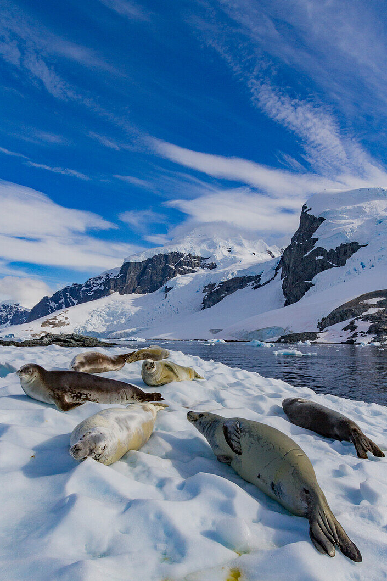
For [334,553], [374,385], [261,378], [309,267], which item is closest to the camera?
[334,553]

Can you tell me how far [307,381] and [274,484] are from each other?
402 inches

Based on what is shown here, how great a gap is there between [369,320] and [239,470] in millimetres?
39127

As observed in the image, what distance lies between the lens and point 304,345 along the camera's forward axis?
116 ft

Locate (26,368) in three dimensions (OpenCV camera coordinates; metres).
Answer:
(-2.32, 1.09, 4.57)

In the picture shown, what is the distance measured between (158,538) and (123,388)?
3186 mm

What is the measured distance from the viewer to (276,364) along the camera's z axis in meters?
18.1

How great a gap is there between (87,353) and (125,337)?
68792mm

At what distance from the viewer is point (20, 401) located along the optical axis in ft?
14.8

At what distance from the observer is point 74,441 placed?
3183 mm

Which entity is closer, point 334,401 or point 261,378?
point 334,401

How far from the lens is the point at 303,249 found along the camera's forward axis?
258ft

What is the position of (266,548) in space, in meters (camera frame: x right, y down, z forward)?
(0.52, 1.83, 2.31)

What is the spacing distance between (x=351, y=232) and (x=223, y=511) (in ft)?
233

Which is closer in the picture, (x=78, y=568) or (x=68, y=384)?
(x=78, y=568)

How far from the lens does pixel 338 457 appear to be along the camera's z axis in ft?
14.1

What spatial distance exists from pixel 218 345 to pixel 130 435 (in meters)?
35.1

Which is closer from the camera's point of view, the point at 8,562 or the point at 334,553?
the point at 8,562

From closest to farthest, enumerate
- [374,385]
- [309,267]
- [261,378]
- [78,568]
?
[78,568]
[261,378]
[374,385]
[309,267]

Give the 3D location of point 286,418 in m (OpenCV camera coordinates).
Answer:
(1.62, 2.24, 5.75)

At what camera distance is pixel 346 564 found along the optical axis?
221 cm

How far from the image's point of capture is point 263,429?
360cm

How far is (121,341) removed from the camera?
51419 millimetres
